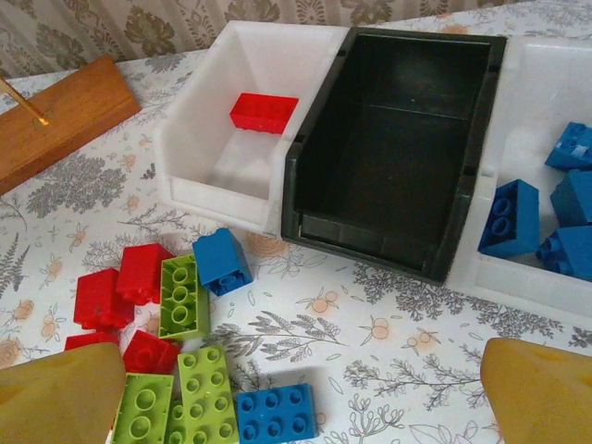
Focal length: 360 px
**In the camera's view, should the gripper head left or right to get from the blue brick at (274, 415) to the red lego at (139, 284)?**
left

**If the blue brick at (274, 415) is tapped gently on its right side as the camera sees it, so it shifts a bit, are the red lego at (139, 284) and the blue brick at (274, 415) further apart or closer together afterwards?**
closer together

**Tearing strips off a print of this image starting at its bottom, which of the lime green lego at (208, 407) or the red lego at (139, 284) is torn away first?**
the lime green lego

